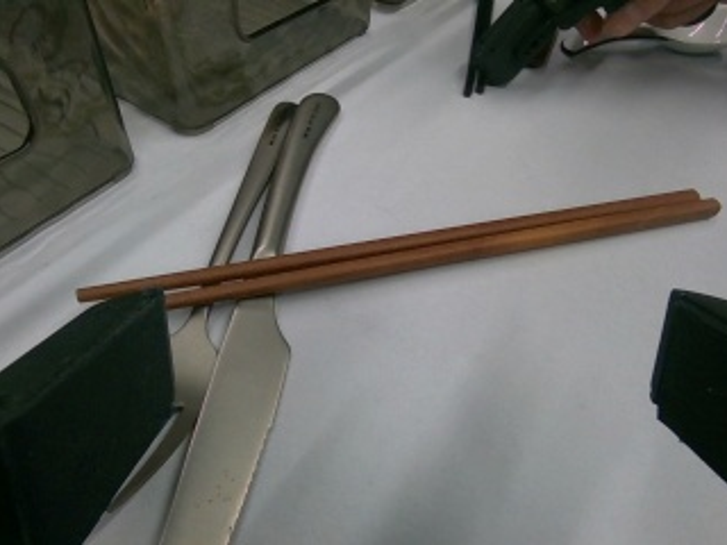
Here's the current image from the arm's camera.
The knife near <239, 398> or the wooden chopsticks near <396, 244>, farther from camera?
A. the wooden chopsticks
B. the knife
A
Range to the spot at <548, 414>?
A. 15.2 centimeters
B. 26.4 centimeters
A
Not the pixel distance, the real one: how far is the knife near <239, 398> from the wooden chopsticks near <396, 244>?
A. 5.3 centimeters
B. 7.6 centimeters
B
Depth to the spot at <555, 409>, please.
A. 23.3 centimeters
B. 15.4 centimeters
B
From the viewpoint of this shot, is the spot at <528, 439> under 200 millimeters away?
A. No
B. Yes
B
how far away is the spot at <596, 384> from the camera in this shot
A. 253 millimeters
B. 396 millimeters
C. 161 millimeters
C
